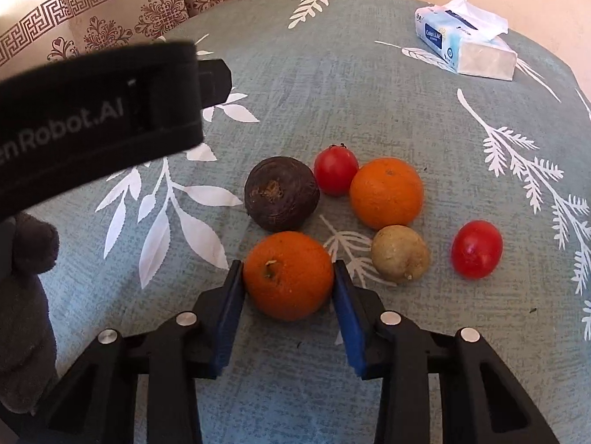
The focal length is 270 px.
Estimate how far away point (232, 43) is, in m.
0.318
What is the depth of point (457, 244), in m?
0.112
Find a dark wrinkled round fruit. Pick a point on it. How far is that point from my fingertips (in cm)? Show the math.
Where the fingertips would meet: pixel (287, 275), depth ~ 12.9 cm
Dark wrinkled round fruit: pixel (282, 193), depth ~ 13.3 cm
Ahead = object depth - fingertip depth = 13.3 - 12.9 = 0.4 cm
Right of the fingertips ~ -0.2 cm
Down from the fingertips ~ -4.0 cm
Distance = sqrt(ahead**2 + right**2 + down**2) = sqrt(0.4**2 + (-0.2)**2 + (-4.0)**2) = 4.0 cm
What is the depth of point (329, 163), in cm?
14.6
